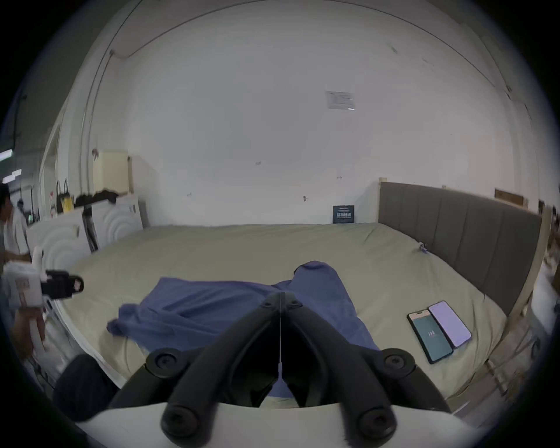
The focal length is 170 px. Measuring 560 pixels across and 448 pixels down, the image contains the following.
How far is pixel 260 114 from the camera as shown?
1.089 m

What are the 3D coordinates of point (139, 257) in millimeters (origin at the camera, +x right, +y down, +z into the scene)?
(-747, 175, 661)

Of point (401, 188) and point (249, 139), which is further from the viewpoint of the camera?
point (249, 139)

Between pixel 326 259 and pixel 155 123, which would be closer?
pixel 326 259

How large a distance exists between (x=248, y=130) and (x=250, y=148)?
15.0 cm

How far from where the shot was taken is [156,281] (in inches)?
19.07

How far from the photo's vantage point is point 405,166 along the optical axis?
1.092m

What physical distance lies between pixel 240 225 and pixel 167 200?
802 millimetres

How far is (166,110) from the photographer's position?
109.2 centimetres

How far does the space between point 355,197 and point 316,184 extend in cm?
32.8

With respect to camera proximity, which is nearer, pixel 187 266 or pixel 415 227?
pixel 187 266

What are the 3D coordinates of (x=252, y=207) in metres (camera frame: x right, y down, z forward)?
(-0.217, -0.134, 1.283)

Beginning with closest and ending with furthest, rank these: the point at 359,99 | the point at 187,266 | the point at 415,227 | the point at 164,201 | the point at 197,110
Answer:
1. the point at 187,266
2. the point at 415,227
3. the point at 359,99
4. the point at 197,110
5. the point at 164,201

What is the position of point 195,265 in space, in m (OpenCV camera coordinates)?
(-0.354, 0.174, 0.620)

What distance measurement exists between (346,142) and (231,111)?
943 mm

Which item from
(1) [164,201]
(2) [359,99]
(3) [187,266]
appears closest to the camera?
(3) [187,266]

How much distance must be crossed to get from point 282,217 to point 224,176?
56.6 cm

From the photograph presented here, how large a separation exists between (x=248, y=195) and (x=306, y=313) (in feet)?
4.071

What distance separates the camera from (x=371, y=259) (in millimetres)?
590

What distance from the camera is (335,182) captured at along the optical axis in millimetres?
1191

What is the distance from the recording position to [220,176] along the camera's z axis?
123.8 cm

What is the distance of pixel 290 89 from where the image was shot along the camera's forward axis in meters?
1.015

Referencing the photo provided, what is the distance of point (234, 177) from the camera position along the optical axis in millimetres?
1234
